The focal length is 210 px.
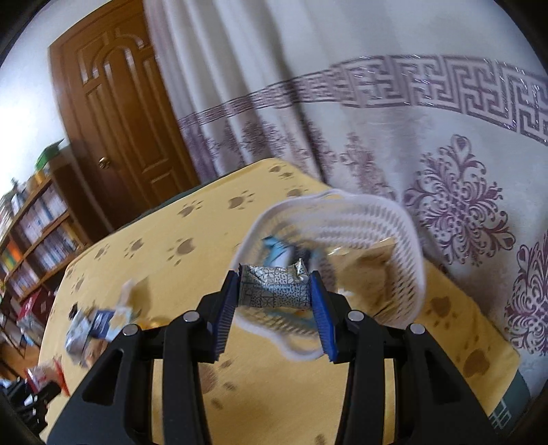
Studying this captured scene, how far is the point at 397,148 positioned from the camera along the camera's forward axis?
16.5cm

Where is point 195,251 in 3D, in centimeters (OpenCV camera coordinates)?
(-13.1, 4.7, 34.3)

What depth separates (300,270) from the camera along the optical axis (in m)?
0.125

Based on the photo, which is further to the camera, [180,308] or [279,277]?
[180,308]

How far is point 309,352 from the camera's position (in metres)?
0.113

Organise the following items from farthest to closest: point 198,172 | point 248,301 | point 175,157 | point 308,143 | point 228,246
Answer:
1. point 175,157
2. point 198,172
3. point 308,143
4. point 228,246
5. point 248,301

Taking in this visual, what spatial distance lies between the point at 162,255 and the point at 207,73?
2.044 ft

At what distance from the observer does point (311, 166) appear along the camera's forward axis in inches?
15.65

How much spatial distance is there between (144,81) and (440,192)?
1.411m

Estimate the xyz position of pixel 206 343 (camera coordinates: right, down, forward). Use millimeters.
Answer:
(-24, 44, 66)

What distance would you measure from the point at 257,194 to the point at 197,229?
143mm

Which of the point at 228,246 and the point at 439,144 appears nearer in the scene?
the point at 439,144

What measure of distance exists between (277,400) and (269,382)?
20 millimetres

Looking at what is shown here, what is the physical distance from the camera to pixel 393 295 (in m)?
0.163

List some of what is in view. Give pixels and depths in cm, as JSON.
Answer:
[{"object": "white basket", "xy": [385, 233], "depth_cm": 21.1}, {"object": "silver patterned candy", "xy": [274, 286], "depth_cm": 11.9}]

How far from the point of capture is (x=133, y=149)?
1.027 m

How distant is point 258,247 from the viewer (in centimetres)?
22.2

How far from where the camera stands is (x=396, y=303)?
149mm
